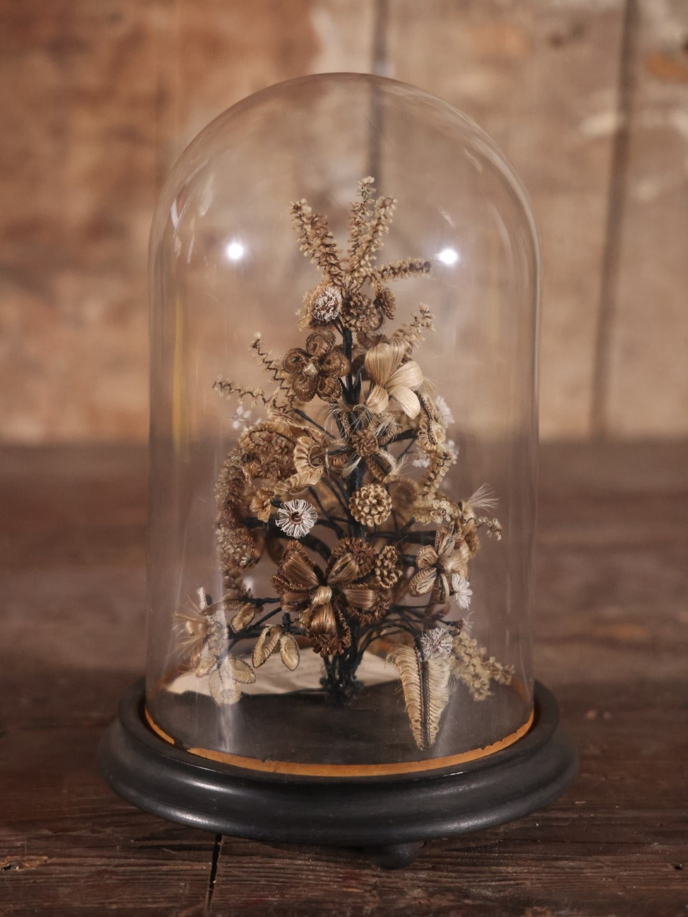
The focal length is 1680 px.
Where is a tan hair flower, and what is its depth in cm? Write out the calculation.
Location: (393, 378)
Endpoints: (381, 342), (411, 418)
Size in pixels = sqrt((411 - 381)^2 + (418 - 342)^2) = 82 px
Actual size ≈ 3.7 cm
Distance = focal length * actual size / size in pixels = 1680 * 3.7 / 82 = 75.8 cm
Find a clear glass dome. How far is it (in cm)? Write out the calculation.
Location: (339, 438)
Endpoints: (339, 773), (344, 74)
Size in pixels = sqrt((344 - 339)^2 + (773 - 74)^2) = 699 px
Actual size ≈ 33.7 cm
Distance = focal length * actual size / size in pixels = 1680 * 33.7 / 699 = 81.0 cm
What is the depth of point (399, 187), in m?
0.81
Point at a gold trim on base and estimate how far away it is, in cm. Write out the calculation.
Location: (348, 766)
Endpoints: (153, 731), (527, 731)
Size in pixels = 527 - 153 = 374 px
Actual size ≈ 16.6 cm
Distance = focal length * actual size / size in pixels = 1680 * 16.6 / 374 = 74.6 cm
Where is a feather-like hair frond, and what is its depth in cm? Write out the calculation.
Location: (422, 691)
Endpoints: (414, 647), (430, 747)
Size in pixels = sqrt((430 - 414)^2 + (747 - 647)^2) = 101 px
Actual size ≈ 4.6 cm
Distance = focal length * actual size / size in pixels = 1680 * 4.6 / 101 = 76.5 cm
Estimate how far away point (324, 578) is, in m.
0.77
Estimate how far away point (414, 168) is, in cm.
81.4
